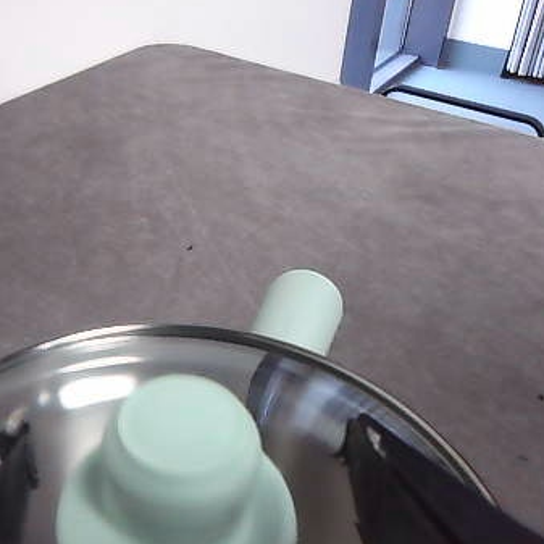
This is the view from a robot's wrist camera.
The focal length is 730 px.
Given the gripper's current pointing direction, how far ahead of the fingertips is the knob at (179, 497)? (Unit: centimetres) 1.0
